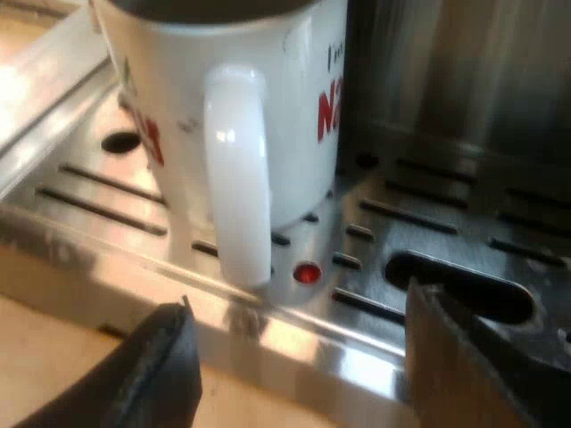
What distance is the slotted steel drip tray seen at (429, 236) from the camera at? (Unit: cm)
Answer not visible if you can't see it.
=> 22.3 centimetres
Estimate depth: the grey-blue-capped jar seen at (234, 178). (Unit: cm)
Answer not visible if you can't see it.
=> not visible
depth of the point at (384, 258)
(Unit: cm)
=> 21.7 centimetres
